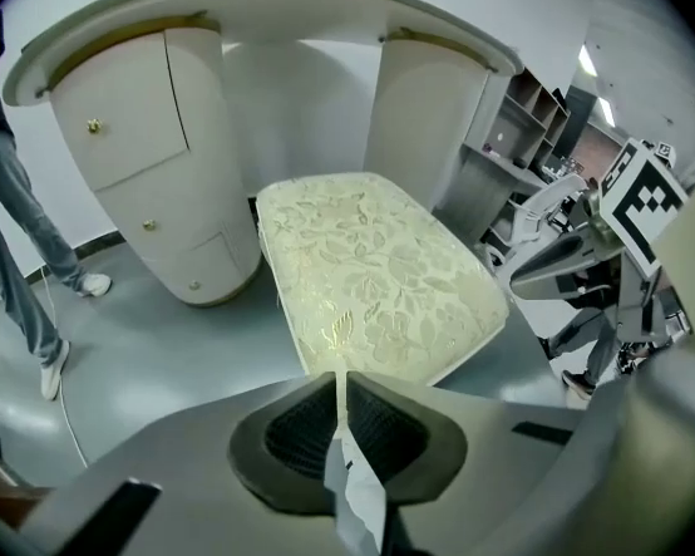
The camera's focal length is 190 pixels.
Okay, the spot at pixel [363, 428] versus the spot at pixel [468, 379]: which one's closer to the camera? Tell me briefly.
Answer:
Closer: the spot at pixel [363, 428]
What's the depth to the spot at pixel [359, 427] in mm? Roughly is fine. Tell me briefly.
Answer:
Maybe 89mm.
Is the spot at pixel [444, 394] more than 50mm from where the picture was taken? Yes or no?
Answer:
Yes.
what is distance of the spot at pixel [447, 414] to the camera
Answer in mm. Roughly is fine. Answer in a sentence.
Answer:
Its depth is about 55mm.
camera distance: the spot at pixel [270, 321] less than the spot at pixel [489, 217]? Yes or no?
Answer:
Yes.
